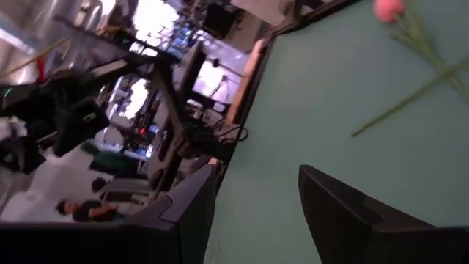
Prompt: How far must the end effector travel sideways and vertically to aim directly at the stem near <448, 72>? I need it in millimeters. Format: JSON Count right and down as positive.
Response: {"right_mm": 232, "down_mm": -26}

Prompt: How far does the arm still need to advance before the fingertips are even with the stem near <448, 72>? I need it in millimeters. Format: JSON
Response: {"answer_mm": 182}

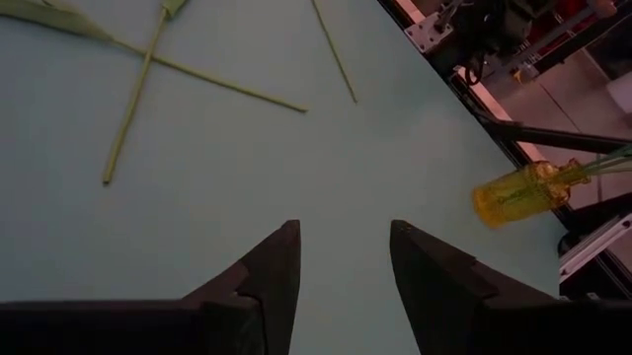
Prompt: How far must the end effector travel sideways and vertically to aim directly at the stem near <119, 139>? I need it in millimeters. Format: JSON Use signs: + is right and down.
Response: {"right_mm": -164, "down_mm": -2}

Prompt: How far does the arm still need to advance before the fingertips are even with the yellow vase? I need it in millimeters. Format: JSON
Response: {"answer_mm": 289}

